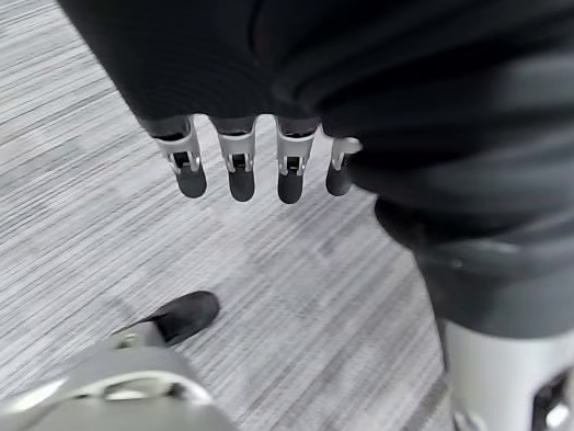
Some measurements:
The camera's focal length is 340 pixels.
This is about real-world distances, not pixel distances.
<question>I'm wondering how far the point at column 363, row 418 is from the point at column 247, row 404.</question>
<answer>23.7 cm.</answer>
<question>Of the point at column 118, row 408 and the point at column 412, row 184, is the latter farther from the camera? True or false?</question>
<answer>False.</answer>
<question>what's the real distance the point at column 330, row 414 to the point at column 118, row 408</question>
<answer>57.8 cm.</answer>
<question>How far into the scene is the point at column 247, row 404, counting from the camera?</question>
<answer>58.9 cm.</answer>
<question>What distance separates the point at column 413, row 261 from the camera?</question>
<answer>75.6 cm.</answer>
